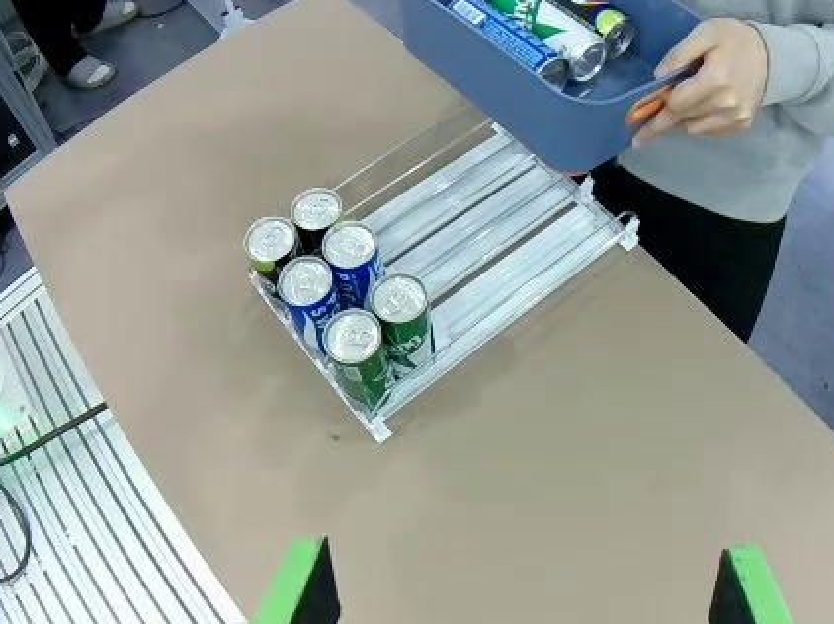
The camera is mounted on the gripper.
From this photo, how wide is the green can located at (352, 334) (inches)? roughly 1.8 inches
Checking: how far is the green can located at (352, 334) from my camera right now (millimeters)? Somewhere near 607 millimeters.
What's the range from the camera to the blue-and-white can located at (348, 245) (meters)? Its depth is about 0.640 meters.
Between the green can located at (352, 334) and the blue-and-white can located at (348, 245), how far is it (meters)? Estimated: 0.091 meters.
